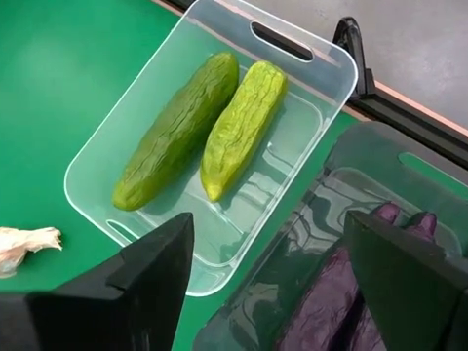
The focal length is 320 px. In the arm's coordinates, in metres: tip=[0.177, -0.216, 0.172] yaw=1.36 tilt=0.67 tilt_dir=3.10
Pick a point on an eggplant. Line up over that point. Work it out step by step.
Eggplant: pixel (316, 322)
Spot straight below the gripper: (273, 254)
Gap right in the image ≈ 0.028 m
Gap up in the image ≈ -0.047 m
Image right, in the arm's axes = (cos(yaw), sin(yaw)) = (cos(1.36), sin(1.36)) = (0.209, 0.978)
Image up, in the arm's axes = (-sin(yaw), cos(yaw)) = (-0.978, 0.209)
Move = gap right × image right + gap up × image up = 0.028 × (0.209, 0.978) + (-0.047) × (-0.978, 0.209) = (0.052, 0.018) m
Goal = tip + move = (0.177, -0.216) + (0.052, 0.018) = (0.229, -0.198) m
Length of the move = √(0.052² + 0.018²) = 0.055 m
Lined up before the move (within 0.02 m)? 0.055 ≥ 0.02, so no
